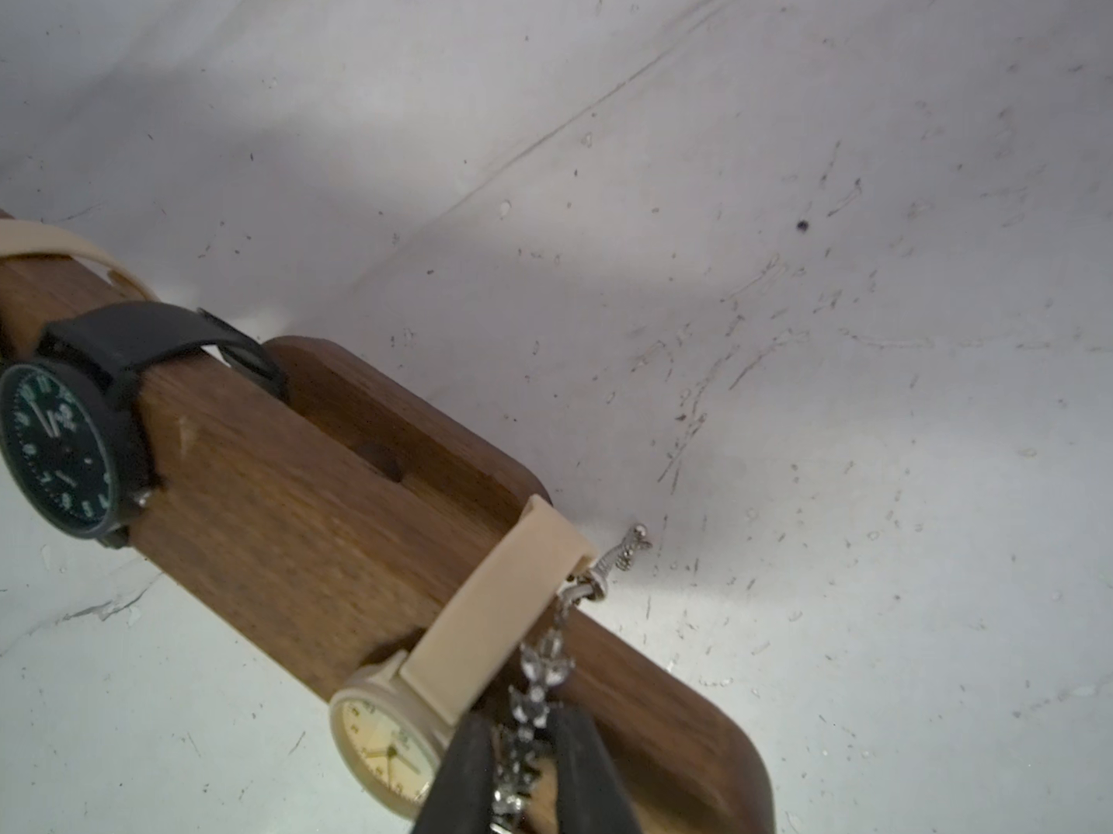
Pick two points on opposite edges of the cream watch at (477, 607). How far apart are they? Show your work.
Physical size ≈ 6.9 cm
Opposite edges: (358, 779), (549, 505)
Apparent size = sqrt((549 - 358)^2 + (779 - 505)^2) = 334 px
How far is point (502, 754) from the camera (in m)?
0.095
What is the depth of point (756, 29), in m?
0.154
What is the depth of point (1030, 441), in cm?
14.7
